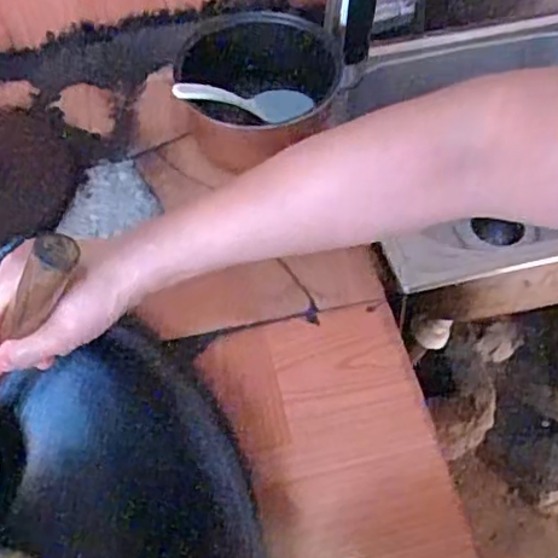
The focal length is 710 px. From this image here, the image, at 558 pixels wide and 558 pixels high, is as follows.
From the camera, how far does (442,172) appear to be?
372 mm

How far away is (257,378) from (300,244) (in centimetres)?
24.7

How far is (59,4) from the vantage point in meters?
0.852

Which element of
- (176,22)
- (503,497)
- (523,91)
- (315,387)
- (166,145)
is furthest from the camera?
(503,497)

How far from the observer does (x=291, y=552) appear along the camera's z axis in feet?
1.843

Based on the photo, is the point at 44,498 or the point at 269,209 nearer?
the point at 269,209

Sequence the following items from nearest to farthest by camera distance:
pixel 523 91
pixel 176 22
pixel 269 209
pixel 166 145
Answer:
pixel 523 91 < pixel 269 209 < pixel 166 145 < pixel 176 22

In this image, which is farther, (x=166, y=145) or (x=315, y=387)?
(x=166, y=145)

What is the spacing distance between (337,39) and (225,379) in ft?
1.347

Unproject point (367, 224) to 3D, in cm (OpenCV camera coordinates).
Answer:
(5.0, -3.1, 40.2)

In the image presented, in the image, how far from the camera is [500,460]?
1.332 meters

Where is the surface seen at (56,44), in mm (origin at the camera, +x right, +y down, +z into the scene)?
(-279, -295, 876)

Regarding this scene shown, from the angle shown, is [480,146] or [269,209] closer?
[480,146]

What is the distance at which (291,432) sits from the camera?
614 mm

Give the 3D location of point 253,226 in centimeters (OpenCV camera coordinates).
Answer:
(-1.5, -3.1, 40.9)

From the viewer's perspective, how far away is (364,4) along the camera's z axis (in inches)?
30.32

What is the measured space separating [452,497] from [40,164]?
0.532 m

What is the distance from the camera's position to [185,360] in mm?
642

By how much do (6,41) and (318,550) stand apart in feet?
2.255

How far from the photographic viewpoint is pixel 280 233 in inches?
16.17

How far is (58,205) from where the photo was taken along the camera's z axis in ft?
2.434

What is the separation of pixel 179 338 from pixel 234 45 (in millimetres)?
341

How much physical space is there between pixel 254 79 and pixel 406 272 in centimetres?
31.8
